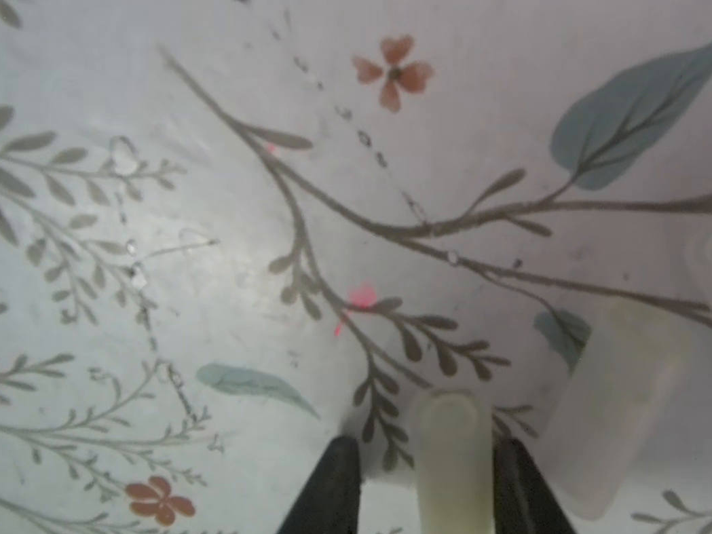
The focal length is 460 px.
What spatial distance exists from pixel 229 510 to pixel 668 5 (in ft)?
0.427

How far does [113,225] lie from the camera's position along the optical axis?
89 mm

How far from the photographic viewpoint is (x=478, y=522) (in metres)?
0.102

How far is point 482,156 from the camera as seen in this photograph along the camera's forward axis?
7.3 cm

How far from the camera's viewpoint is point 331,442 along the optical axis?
9.9cm

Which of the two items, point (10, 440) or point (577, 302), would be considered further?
point (10, 440)

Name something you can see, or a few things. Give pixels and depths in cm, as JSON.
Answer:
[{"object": "table", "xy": [62, 20], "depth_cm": 7.5}]

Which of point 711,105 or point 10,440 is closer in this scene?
point 711,105

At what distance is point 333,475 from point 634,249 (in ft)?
0.217

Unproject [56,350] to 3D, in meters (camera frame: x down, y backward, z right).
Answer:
(0.014, -0.103, -0.058)

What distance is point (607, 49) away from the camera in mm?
63

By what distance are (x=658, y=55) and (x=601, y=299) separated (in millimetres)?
41

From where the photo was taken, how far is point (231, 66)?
74 millimetres

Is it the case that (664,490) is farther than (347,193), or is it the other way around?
(664,490)

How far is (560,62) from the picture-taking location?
65 mm

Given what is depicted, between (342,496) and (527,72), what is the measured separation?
0.241 ft

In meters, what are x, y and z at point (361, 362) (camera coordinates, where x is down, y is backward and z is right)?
(0.017, -0.095, 0.002)

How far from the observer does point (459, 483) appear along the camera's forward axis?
0.100 metres
